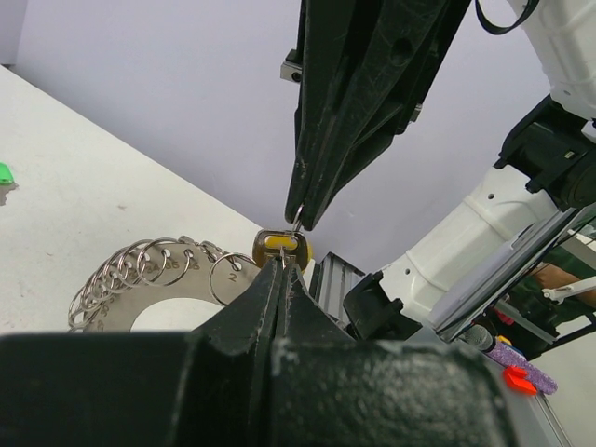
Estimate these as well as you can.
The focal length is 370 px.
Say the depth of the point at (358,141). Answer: ~160 mm.
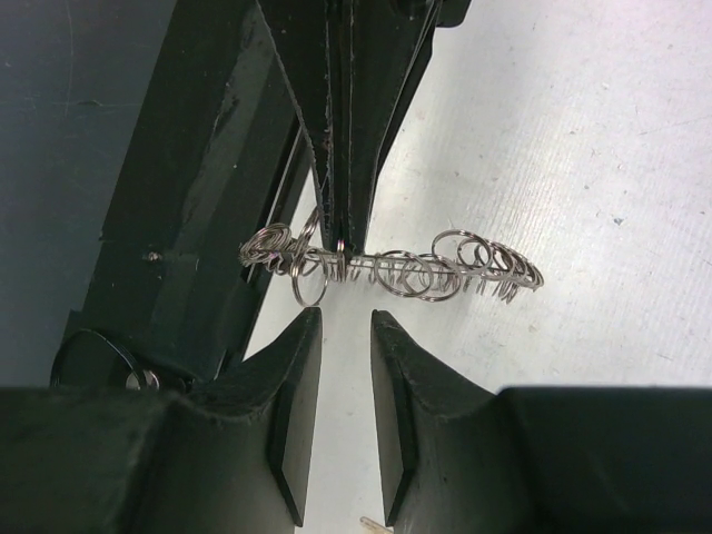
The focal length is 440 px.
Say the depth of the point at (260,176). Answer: ~347 mm.
